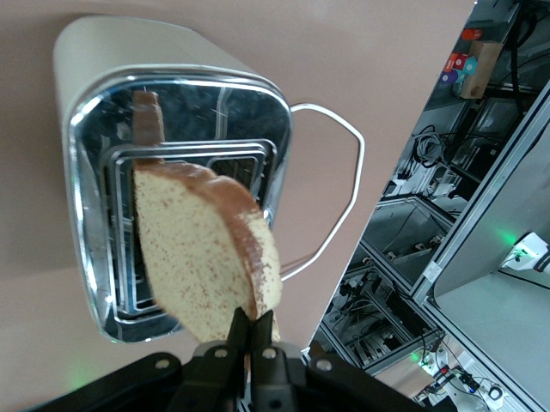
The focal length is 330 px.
Operator: what depth is the surface at (402, 41) at
Options: 29 centimeters | 50 centimeters
Robot: 50 centimeters
Operator: I want the one farther from the camera, the toaster at (198, 112) or the bread at (206, 258).
Options: the toaster | the bread
Robot: the toaster
Operator: Which is nearer to the camera, would you say: the surface at (367, 221) or the surface at (210, 239)?
Options: the surface at (210, 239) | the surface at (367, 221)
Robot: the surface at (210, 239)
Operator: Which sits closer to the camera, the surface at (436, 190) or the surface at (412, 121), in this frame?
Options: the surface at (412, 121) | the surface at (436, 190)
Robot: the surface at (412, 121)
Operator: What distance is the surface at (526, 202) from the camera at?
Options: 130 centimeters | 598 centimeters | 61 centimeters | 279 centimeters
Robot: 130 centimeters
Operator: At what distance from the camera does the surface at (164, 281) appear?
Options: 10 centimeters | 22 centimeters
Robot: 22 centimeters
Operator: Say how far the toaster at (198, 112) is from the surface at (402, 41).
Options: 42 centimeters | 88 centimeters
Robot: 42 centimeters
Operator: Could you work out the distance between the surface at (164, 281) and the bread at (206, 258)?
Options: 6 centimeters | 2 centimeters | 3 centimeters | 12 centimeters
Robot: 6 centimeters
